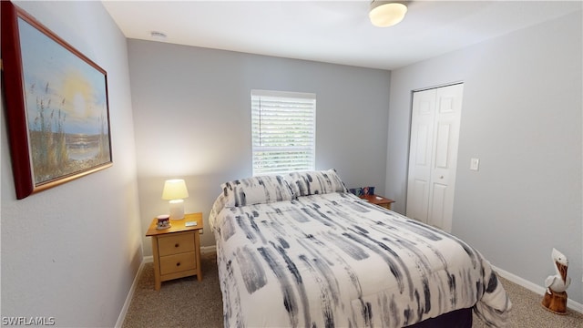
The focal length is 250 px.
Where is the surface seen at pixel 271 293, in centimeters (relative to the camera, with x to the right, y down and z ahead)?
(-9, 62, 118)

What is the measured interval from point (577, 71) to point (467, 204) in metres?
1.46

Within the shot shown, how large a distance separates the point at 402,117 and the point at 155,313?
361 centimetres

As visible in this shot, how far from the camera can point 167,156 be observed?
2.71 meters

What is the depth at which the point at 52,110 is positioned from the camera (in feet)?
3.39

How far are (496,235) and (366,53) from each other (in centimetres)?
237

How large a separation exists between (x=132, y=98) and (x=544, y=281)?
4.19m

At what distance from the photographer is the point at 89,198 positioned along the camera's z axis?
1428 mm

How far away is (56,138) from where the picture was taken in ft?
3.51

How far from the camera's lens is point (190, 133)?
277cm

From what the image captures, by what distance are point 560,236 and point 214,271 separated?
309cm

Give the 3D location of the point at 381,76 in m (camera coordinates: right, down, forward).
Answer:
(1.32, -1.29, 3.65)

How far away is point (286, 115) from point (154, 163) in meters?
1.62

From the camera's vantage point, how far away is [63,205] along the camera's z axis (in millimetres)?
1139

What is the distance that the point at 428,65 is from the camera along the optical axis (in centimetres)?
312

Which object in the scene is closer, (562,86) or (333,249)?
(333,249)

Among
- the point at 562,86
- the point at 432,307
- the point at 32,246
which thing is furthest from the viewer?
the point at 562,86

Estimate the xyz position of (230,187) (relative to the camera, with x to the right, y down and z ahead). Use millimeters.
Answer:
(-638, 241, 2576)

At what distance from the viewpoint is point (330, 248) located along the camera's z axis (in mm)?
1573

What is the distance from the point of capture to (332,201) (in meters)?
2.64

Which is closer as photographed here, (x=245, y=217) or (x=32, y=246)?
(x=32, y=246)

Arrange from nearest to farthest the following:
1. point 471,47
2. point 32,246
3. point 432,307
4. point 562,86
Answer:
point 32,246 < point 432,307 < point 562,86 < point 471,47

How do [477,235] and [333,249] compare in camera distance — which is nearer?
[333,249]
